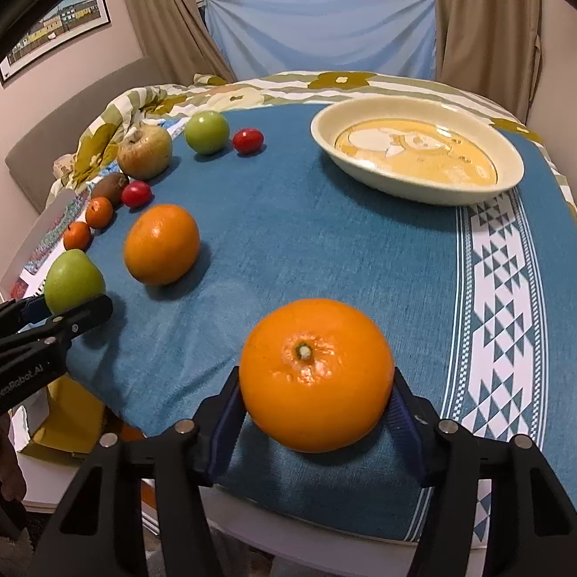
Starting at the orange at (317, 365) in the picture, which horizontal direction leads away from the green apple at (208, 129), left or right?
right
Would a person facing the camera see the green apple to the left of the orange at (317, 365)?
no
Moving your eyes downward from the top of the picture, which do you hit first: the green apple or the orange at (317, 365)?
the green apple
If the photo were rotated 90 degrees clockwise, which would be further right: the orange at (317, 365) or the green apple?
the green apple
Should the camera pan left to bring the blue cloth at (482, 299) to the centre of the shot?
no
